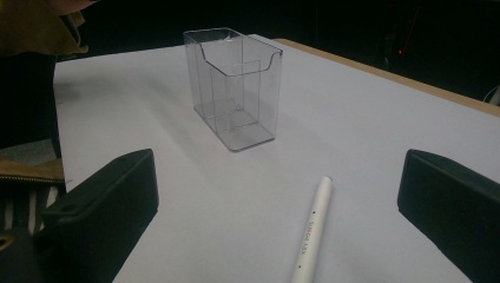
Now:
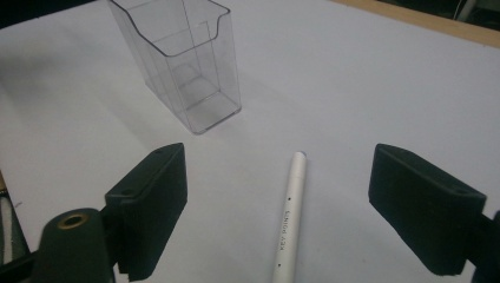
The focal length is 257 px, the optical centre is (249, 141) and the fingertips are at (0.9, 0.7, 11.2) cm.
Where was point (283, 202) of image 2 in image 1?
[307, 216]
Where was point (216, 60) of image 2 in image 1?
[261, 92]
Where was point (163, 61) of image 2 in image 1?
[222, 80]
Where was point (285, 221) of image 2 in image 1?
[309, 230]
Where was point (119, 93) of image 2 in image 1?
[170, 113]
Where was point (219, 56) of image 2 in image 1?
[265, 86]
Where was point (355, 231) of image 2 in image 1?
[378, 254]
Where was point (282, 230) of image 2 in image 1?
[305, 237]
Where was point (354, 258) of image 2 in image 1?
[376, 278]
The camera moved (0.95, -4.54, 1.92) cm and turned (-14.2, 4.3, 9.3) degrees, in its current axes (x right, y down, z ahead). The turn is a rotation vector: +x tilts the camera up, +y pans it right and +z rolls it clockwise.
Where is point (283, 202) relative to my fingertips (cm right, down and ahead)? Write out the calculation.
Match in image 1: (307, 216)
Lens distortion: small
With the camera's turn undone = (307, 216) rotated by (14.2, -4.3, -9.3) degrees = (291, 142)
Parallax in y = 142 - 202 = -60 px
Pixels from centre = 142 - 141 = 1 px
Depth = (focal length * move down - pixels from centre * move ahead) / parallax = (257 * (-4.54) - 1 * 1.92) / (-60) = (-1166.78 - 1.92) / (-60) = -1168.7 / (-60) = 19.5 cm
Right of the camera = (x - centre x) * depth / focal length = (283 - 249) * 19.5 / 257 = 2.6 cm
Down from the camera = (y - centre y) * depth / focal length = (202 - 141) * 19.5 / 257 = 4.6 cm
Offset = (right, down, depth) - fingertips = (2.6, 4.6, 19.5) - (0.9, 0.7, 11.2) = (1.7, 3.9, 8.3) cm
Would closing now pinch that exact spot? no
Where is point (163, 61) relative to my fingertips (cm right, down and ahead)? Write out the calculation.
Match in image 1: (222, 80)
Lens distortion: small
With the camera's turn undone = (222, 80) rotated by (14.2, -4.3, -9.3) degrees = (183, 14)
Parallax in y = 14 - 61 = -47 px
Pixels from centre = 14 - 141 = -127 px
Depth = (focal length * move down - pixels from centre * move ahead) / parallax = (257 * (-4.54) - (-127) * 1.92) / (-47) = (-1166.78 - (-243.84)) / (-47) = -922.94 / (-47) = 19.6 cm
Right of the camera = (x - centre x) * depth / focal length = (163 - 249) * 19.6 / 257 = -6.6 cm
Down from the camera = (y - centre y) * depth / focal length = (61 - 141) * 19.6 / 257 = -6.1 cm
Offset = (right, down, depth) - fingertips = (-6.6, -6.1, 19.6) - (0.9, 0.7, 11.2) = (-7.5, -6.8, 8.4) cm
Would closing now pinch that exact spot? no
